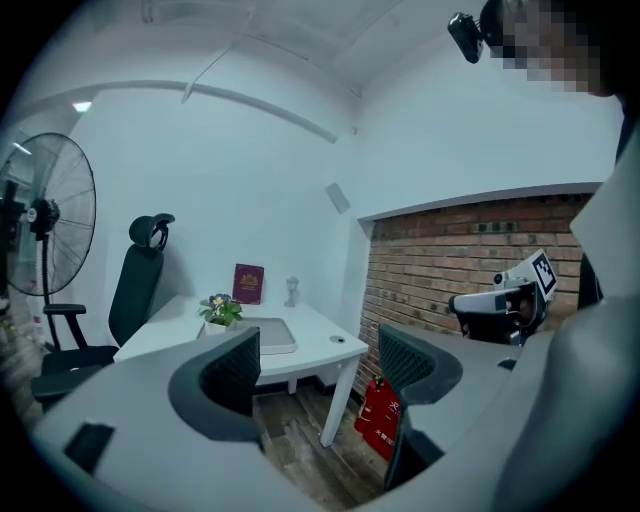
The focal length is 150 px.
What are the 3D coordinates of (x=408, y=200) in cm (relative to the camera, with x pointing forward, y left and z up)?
(71.9, -46.9, 29.4)

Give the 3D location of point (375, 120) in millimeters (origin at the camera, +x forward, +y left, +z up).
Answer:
(979, -457, 1135)

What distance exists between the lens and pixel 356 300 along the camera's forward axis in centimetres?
103.1

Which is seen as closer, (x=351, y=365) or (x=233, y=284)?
(x=351, y=365)

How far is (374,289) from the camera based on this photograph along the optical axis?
0.985 m

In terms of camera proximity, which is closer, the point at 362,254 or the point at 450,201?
the point at 450,201

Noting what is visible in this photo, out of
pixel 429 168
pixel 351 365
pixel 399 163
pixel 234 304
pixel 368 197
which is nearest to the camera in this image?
pixel 234 304

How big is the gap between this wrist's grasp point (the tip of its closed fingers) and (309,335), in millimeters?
517

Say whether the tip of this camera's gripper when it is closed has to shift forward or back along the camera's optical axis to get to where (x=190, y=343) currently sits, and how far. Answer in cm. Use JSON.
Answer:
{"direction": "back", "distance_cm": 6.1}

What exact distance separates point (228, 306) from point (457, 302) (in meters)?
0.480

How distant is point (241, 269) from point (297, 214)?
48.6 centimetres

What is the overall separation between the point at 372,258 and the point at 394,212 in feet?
1.181

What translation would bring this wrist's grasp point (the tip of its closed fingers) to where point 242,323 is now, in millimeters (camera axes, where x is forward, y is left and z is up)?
(402, 309, -209)

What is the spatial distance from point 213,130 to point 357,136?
1.147m

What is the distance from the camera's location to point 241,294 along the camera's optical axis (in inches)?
29.82

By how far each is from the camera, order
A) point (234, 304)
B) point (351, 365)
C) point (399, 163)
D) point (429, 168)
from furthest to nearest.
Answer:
point (399, 163), point (429, 168), point (351, 365), point (234, 304)

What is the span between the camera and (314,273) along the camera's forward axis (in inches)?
40.64

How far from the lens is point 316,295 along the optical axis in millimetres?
1043

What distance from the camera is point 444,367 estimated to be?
0.115ft

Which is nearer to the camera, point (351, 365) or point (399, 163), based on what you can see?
point (351, 365)

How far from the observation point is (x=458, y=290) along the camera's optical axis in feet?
1.789

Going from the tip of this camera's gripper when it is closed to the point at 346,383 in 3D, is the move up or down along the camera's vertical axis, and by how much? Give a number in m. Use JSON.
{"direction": "down", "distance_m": 0.490}

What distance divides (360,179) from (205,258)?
115.4cm

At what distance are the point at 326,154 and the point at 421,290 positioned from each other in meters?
1.158

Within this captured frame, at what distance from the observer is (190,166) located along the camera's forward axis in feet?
2.030

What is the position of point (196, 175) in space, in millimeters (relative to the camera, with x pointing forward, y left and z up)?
(644, 696, 446)

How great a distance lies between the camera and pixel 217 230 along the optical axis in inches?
28.68
